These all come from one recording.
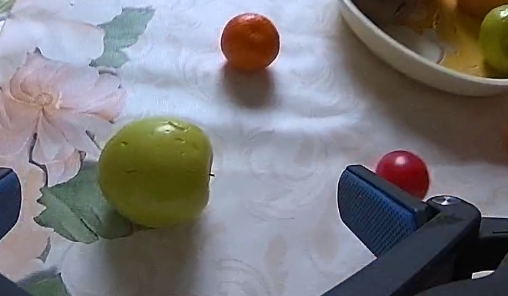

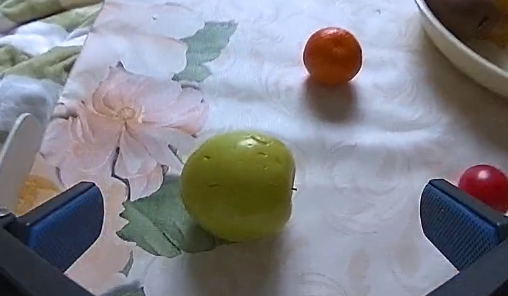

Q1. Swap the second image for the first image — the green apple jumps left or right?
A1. Left.

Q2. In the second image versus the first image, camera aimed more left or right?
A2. Left.

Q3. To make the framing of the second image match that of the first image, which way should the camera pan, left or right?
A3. Right.

